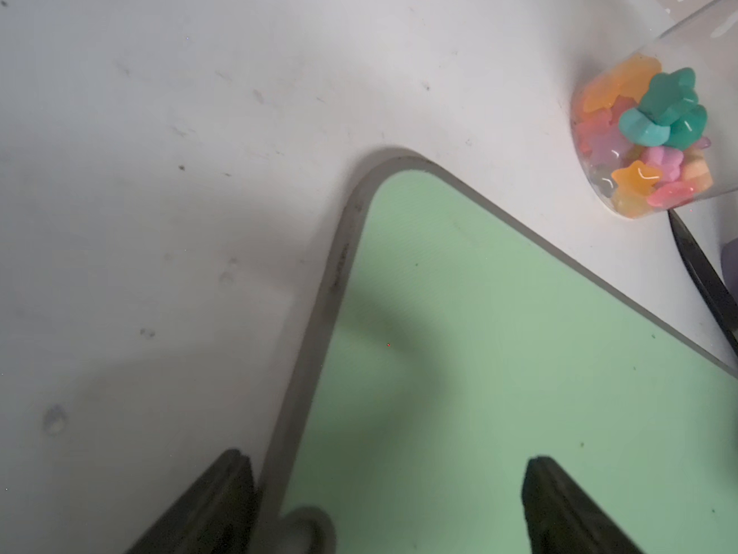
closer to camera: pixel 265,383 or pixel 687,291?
Comparing pixel 265,383 and pixel 687,291, the smaller distance from the camera belongs to pixel 265,383.
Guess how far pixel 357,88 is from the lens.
Pixel 357,88 lies at roughly 0.13 m from the camera.
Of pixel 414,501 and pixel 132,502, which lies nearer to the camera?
Between pixel 132,502 and pixel 414,501, the nearer to the camera turns out to be pixel 132,502.
